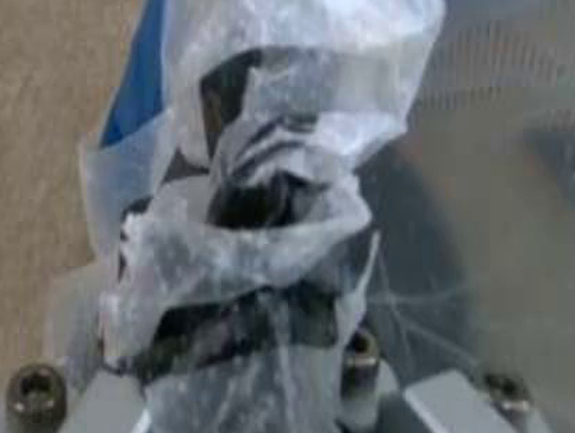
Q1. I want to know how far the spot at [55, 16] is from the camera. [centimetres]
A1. 38.5cm

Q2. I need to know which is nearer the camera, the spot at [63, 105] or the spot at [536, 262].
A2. The spot at [536, 262]

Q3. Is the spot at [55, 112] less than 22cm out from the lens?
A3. No

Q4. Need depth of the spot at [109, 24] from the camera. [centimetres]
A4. 40.0cm

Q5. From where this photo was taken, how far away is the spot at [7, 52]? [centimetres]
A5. 36.8cm

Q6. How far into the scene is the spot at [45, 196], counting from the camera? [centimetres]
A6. 36.2cm

